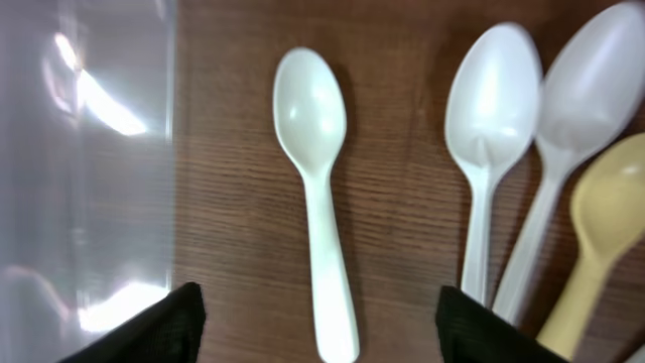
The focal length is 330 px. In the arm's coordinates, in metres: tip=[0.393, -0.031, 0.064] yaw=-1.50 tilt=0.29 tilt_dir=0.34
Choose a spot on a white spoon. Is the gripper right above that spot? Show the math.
White spoon: at (494, 100)
Where the gripper would land: (331, 228)
Gap right in the picture ≈ 0.073 m
Gap up in the picture ≈ 0.062 m
Picture right, in the arm's axes = (cos(yaw), sin(yaw)) = (cos(-1.50), sin(-1.50)) = (0.071, -0.997)
Picture up, in the arm's axes = (-sin(yaw), cos(yaw)) = (0.997, 0.071)
Move = gap right × picture right + gap up × picture up = 0.073 × (0.071, -0.997) + 0.062 × (0.997, 0.071) = (0.067, -0.068) m
Goal = tip + move = (0.393, -0.031) + (0.067, -0.068) = (0.460, -0.099) m
Length of the move = √(0.067² + (-0.068)²) = 0.095 m
Lined up (within 0.02 m)? 0.095 ≥ 0.02, so no
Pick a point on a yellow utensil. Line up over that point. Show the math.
Yellow utensil: at (608, 202)
Where the gripper would land: (331, 228)
Gap right in the picture ≈ 0.128 m
Gap up in the picture ≈ 0.017 m
Picture right, in the arm's axes = (cos(yaw), sin(yaw)) = (cos(-1.50), sin(-1.50)) = (0.071, -0.997)
Picture up, in the arm's axes = (-sin(yaw), cos(yaw)) = (0.997, 0.071)
Move = gap right × picture right + gap up × picture up = 0.128 × (0.071, -0.997) + 0.017 × (0.997, 0.071) = (0.026, -0.126) m
Goal = tip + move = (0.393, -0.031) + (0.026, -0.126) = (0.419, -0.157) m
Length of the move = √(0.026² + (-0.126)²) = 0.129 m
Lined up to begin with (within 0.02 m)? 0.129 ≥ 0.02, so no
